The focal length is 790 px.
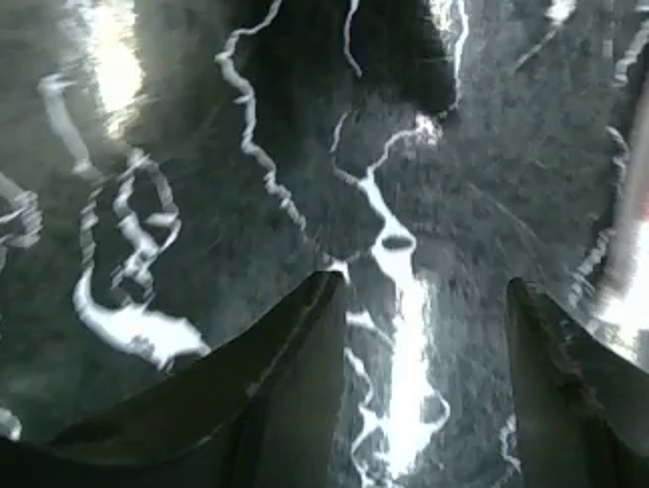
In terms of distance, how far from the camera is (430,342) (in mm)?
207

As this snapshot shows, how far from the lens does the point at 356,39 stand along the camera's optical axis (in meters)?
0.153

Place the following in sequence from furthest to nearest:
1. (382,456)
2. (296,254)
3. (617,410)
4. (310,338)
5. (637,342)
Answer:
(382,456) > (637,342) > (296,254) > (310,338) > (617,410)

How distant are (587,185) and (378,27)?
0.065 m

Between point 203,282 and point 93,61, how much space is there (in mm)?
58

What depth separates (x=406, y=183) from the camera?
0.175m

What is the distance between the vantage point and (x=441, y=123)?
6.55 inches

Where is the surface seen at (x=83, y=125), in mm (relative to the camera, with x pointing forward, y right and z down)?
(162, -47, -24)

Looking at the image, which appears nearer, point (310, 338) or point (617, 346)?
point (310, 338)

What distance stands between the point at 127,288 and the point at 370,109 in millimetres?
71

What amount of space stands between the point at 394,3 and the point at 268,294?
0.256 ft

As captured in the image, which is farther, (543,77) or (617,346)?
(617,346)

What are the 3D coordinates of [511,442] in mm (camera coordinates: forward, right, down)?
(237, 57, 61)

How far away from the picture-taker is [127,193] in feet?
0.568

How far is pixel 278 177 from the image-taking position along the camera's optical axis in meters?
0.173

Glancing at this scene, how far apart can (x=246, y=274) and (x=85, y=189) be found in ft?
0.132

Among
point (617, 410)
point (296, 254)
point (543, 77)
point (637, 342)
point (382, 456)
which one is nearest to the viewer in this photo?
point (617, 410)

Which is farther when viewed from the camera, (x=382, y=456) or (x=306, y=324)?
(x=382, y=456)

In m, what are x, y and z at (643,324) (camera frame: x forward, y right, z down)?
(0.209, 0.088, 0.023)

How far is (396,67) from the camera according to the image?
0.517ft

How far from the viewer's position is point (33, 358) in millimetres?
201

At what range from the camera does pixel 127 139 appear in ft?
0.541

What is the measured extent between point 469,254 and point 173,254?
6.9 cm
